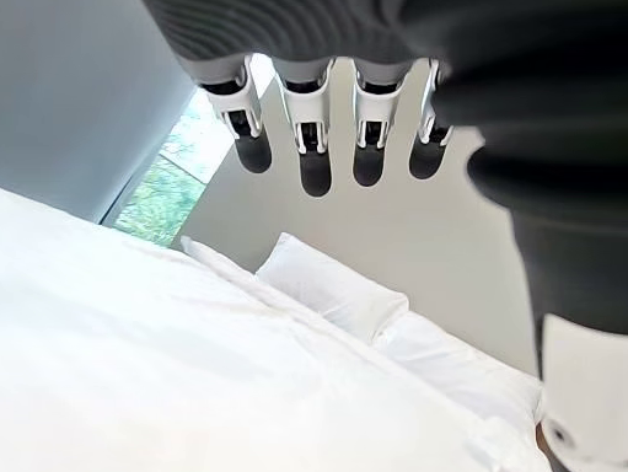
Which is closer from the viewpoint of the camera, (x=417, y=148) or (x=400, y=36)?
(x=400, y=36)

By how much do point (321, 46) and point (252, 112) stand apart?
0.08m

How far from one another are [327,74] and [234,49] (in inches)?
2.32

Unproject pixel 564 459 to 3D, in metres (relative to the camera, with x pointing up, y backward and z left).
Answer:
(-0.051, -0.084, -0.057)

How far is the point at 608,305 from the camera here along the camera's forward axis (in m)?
0.06

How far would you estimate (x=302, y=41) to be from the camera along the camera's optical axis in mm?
72

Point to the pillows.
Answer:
(336, 291)

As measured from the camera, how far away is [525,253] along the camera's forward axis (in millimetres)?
66

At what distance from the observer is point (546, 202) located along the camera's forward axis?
0.06m

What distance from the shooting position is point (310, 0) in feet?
0.20

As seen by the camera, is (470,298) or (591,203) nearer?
(591,203)

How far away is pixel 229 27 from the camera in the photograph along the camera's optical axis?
2.93 inches

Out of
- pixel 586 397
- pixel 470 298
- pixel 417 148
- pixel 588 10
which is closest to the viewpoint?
pixel 588 10

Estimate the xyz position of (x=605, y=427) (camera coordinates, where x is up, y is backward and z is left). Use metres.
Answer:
(-0.038, -0.071, -0.057)

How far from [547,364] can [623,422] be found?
0.66 inches

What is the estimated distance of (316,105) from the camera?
0.487 ft

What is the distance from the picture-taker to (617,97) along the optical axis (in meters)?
0.04

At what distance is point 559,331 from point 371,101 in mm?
106
